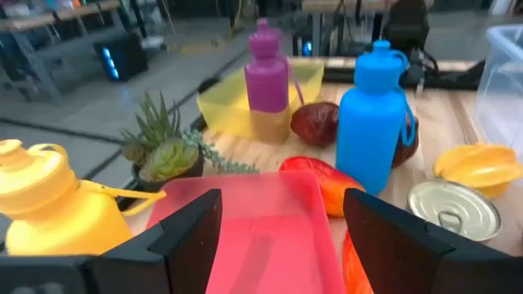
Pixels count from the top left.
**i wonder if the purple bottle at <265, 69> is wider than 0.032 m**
Yes

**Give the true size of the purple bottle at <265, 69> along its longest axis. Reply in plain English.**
About 0.144 m, I think.

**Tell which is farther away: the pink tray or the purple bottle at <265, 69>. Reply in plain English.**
I'd go with the purple bottle.

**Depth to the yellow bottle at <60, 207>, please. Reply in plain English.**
It's about 0.186 m away.

